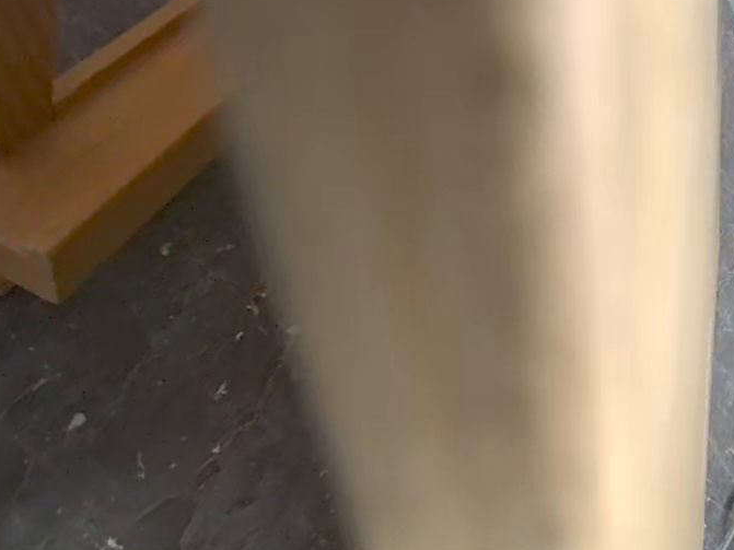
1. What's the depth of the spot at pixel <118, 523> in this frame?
24.0 cm.
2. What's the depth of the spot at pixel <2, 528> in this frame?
22.7 cm.
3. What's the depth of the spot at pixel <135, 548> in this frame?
23.9 cm.
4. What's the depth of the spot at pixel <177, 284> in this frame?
26.7 cm.
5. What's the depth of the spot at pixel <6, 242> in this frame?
21.2 cm.
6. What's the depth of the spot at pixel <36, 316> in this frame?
24.6 cm.
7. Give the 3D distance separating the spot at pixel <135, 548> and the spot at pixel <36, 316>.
6.7 cm.
